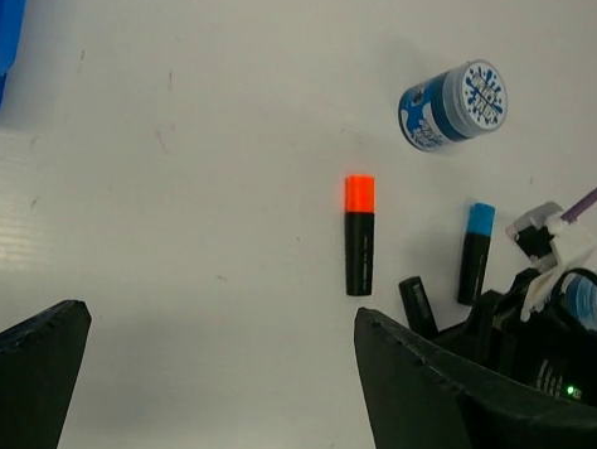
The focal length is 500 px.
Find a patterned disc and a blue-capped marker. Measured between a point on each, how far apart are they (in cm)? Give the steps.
Patterned disc: at (452, 104), depth: about 41.9 cm
Blue-capped marker: at (476, 252), depth: about 49.5 cm
Gap across the image: about 13.8 cm
Depth gap = 49.5 - 41.9 = 7.6 cm
Total distance = sqrt(gap across the image^2 + depth gap^2) = sqrt(13.8^2 + 7.6^2) = 15.8 cm
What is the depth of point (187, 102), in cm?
37.2
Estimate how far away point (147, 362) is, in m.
0.352
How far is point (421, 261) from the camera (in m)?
0.478
